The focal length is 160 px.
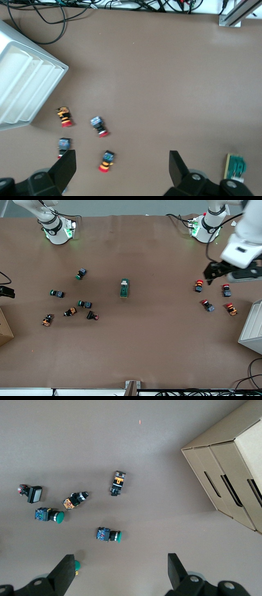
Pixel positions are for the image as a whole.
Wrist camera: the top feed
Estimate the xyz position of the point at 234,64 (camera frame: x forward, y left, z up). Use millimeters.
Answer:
(602, -391, 133)

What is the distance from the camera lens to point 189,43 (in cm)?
61.0

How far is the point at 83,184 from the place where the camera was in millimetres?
626

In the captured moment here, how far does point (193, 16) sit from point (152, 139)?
0.506 m

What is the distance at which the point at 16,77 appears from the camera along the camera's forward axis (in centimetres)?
41.9

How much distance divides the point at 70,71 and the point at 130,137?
35.4cm

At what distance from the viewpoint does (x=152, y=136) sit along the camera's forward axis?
615 millimetres

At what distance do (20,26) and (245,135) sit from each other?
3.256 ft

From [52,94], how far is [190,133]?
1.843 ft

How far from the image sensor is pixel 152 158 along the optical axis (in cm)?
61.4

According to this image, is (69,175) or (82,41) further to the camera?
(82,41)

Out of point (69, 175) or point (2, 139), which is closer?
point (69, 175)

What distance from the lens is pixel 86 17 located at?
2.060 feet

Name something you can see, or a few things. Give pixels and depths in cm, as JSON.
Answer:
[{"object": "switch", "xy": [235, 166], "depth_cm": 55.5}]

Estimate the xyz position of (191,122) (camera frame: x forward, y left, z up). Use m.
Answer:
(0.609, -0.227, -0.085)

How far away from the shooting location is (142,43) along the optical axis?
618 mm

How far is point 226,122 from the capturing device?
23.75 inches

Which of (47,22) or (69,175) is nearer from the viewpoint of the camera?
(69,175)
